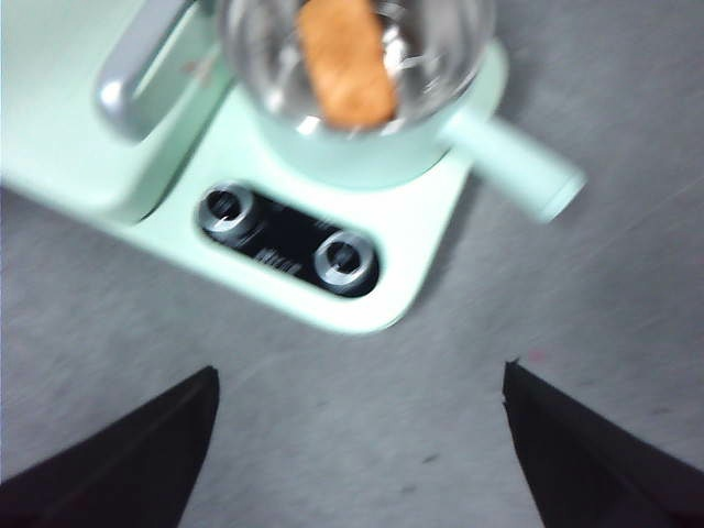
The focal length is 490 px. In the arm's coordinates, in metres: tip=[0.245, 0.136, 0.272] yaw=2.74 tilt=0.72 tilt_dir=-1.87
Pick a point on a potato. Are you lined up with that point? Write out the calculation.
Potato: pixel (347, 58)
Spot straight below the gripper: (386, 422)
Offset right in the image ≈ -0.018 m
Offset up in the image ≈ 0.189 m
Image right, in the arm's axes = (cos(yaw), sin(yaw)) = (cos(2.74), sin(2.74)) = (-0.920, 0.391)
Image up, in the arm's axes = (-sin(yaw), cos(yaw)) = (-0.391, -0.920)
Move = offset right × image right + offset up × image up = -0.018 × (-0.920, 0.391) + 0.189 × (-0.391, -0.920) = (-0.057, -0.181) m
Target = tip + move = (0.245, 0.136) + (-0.057, -0.181) = (0.188, -0.045) m
Distance to move = √((-0.057)² + (-0.181)²) = 0.190 m
Lined up (within 0.02 m)? 0.190 ≥ 0.02, so no
